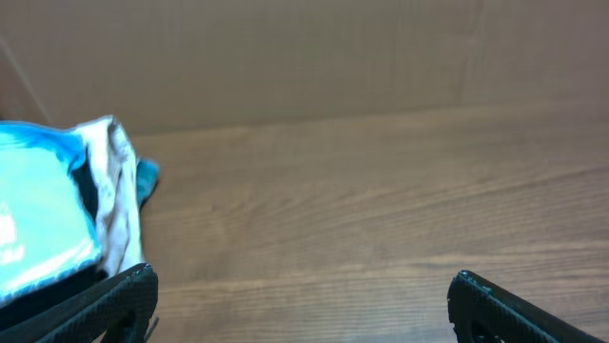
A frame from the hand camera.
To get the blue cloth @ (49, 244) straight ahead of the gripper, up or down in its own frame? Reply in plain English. Go down.
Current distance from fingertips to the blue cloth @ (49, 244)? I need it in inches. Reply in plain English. About 9.0 inches.
